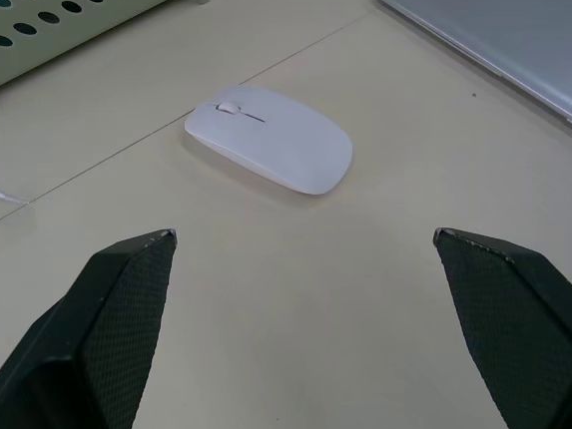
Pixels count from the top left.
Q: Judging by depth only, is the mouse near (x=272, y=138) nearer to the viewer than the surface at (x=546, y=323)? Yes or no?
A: no
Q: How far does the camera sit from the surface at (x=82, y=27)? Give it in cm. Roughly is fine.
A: 31 centimeters
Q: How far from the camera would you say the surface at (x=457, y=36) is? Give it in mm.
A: 317 millimeters
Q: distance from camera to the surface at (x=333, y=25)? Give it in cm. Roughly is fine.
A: 35 centimeters
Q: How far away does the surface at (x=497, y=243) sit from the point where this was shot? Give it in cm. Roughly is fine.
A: 8 centimeters
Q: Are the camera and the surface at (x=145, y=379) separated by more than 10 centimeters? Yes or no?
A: no
